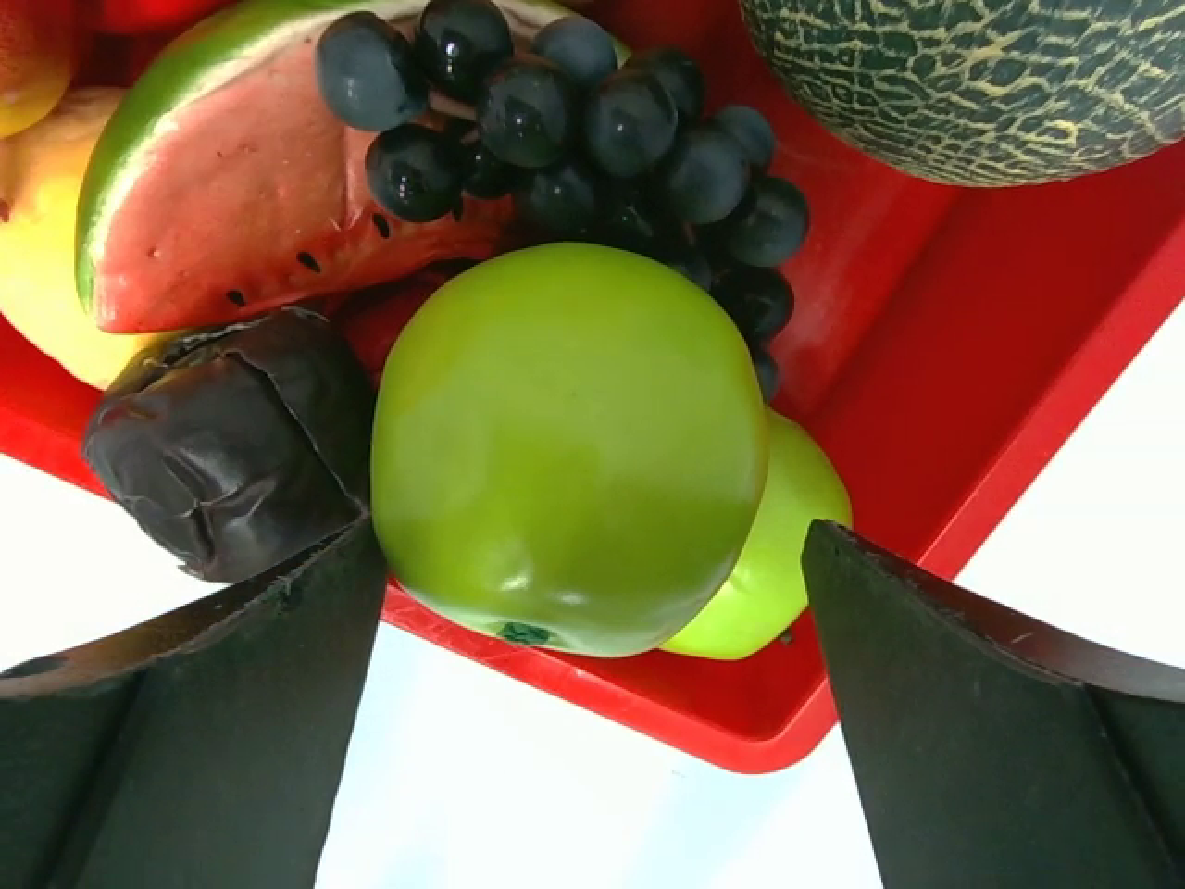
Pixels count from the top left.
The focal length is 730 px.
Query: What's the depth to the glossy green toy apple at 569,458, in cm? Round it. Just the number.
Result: 12
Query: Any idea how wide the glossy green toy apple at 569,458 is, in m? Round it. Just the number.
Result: 0.07
